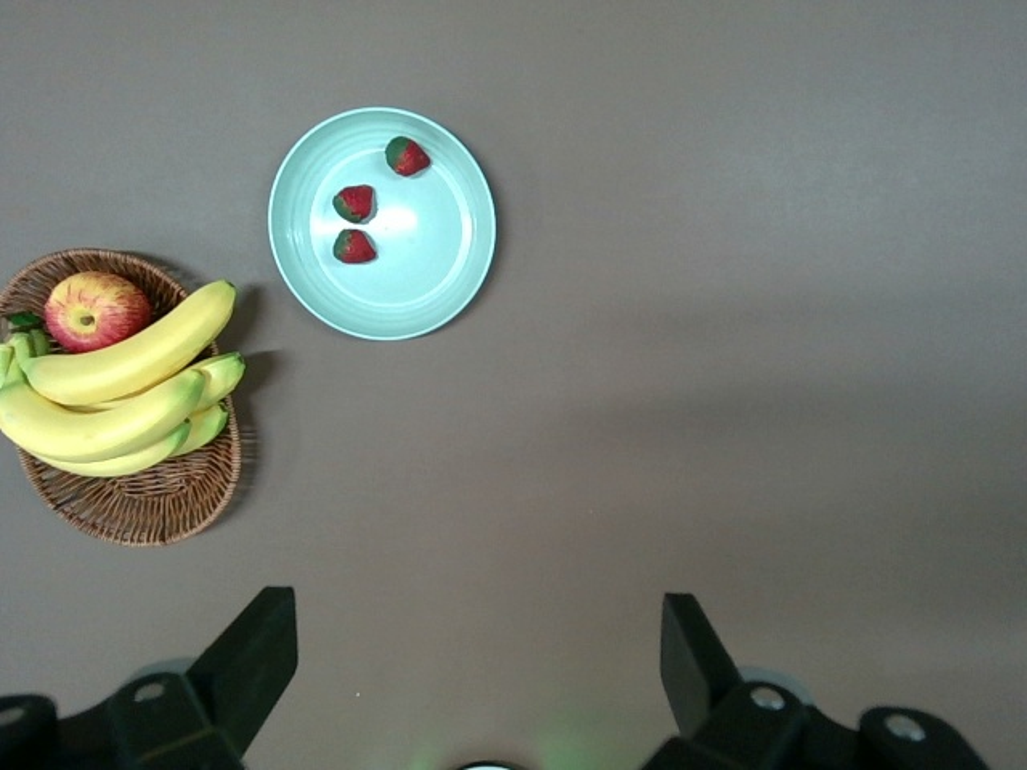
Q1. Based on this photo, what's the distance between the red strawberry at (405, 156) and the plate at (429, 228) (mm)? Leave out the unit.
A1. 65

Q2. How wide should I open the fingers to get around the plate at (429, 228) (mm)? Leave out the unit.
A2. 198

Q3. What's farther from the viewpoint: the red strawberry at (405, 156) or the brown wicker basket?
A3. brown wicker basket

